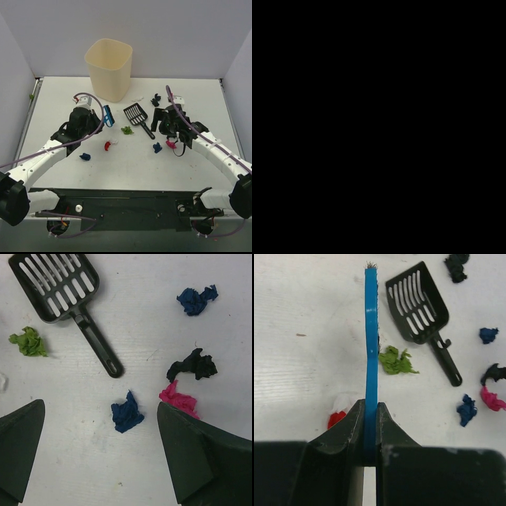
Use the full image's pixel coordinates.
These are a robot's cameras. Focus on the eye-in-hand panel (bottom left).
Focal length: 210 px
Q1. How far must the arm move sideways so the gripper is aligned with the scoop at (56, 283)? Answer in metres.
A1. 0.070 metres to the left

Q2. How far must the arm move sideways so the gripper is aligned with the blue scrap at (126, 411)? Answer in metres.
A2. 0.032 metres to the right

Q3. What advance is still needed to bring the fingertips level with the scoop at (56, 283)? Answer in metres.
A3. 0.229 metres

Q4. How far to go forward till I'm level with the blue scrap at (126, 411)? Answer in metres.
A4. 0.064 metres

